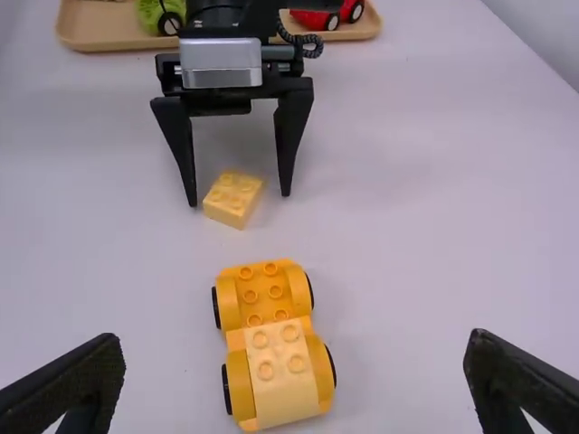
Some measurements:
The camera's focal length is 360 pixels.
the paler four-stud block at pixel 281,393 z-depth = 0.176 m.
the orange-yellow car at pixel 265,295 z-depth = 0.220 m.
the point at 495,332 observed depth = 0.241 m.
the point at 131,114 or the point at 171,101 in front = The point at 171,101.
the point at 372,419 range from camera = 0.205 m.
